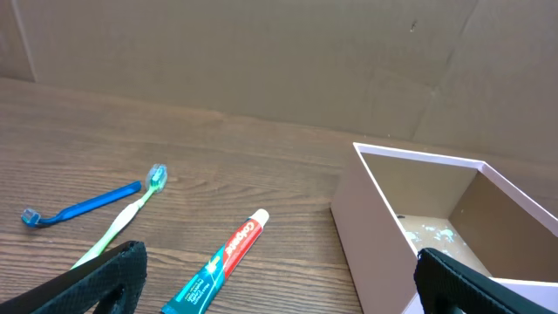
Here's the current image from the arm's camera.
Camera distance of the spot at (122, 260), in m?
Approximately 0.082 m
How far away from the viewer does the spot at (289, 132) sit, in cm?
Approximately 57.6 cm
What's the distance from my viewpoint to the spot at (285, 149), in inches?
Approximately 20.1 in
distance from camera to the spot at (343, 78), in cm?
Approximately 56.8 cm
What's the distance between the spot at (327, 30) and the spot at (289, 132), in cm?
Approximately 20.2 cm
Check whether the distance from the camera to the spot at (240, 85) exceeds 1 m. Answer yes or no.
No
